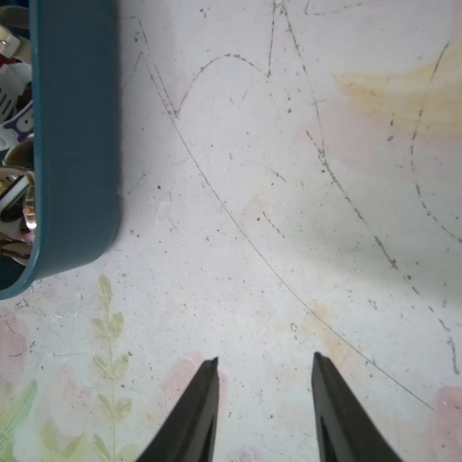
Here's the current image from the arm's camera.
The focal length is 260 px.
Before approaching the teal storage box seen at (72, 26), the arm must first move 0.12 meters to the left and 0.12 meters up.
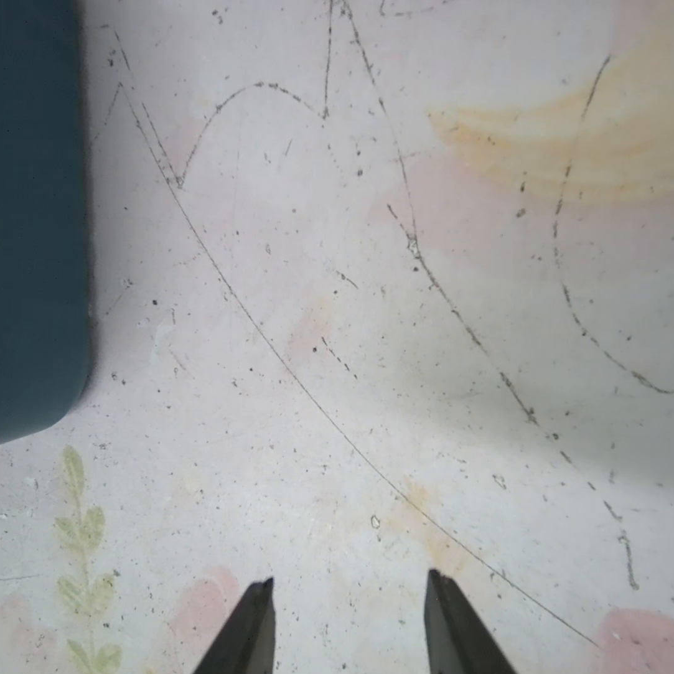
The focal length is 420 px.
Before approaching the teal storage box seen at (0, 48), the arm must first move 0.13 meters to the left and 0.12 meters up.
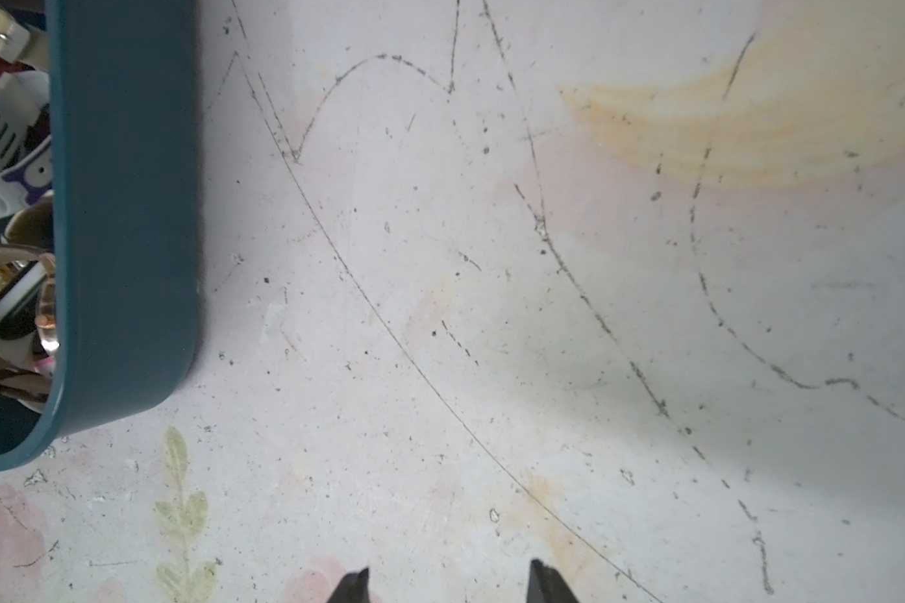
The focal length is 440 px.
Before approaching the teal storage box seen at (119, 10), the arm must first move 0.12 meters to the left and 0.12 meters up.
